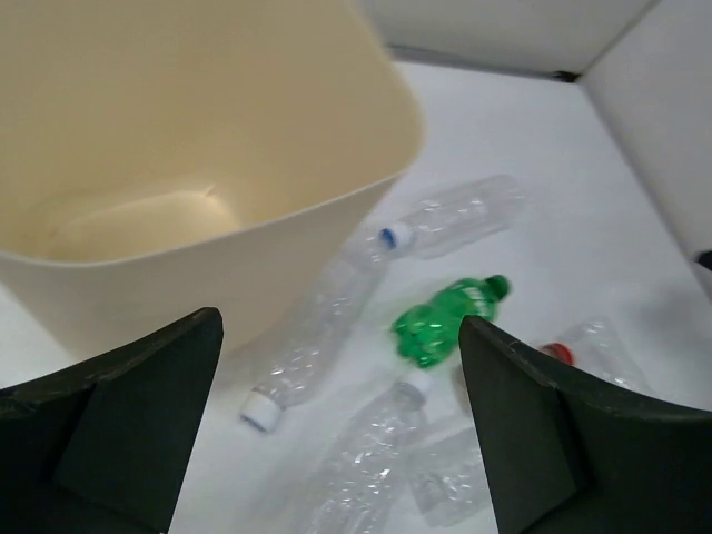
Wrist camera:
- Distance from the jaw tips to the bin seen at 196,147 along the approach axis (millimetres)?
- Around 242 mm forward.
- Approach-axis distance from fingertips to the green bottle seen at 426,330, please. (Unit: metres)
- 0.147 m from the fingertips.
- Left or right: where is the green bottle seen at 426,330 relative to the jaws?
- Confirmed: right.
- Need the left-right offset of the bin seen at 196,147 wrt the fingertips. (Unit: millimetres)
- I'd say 136 mm left.
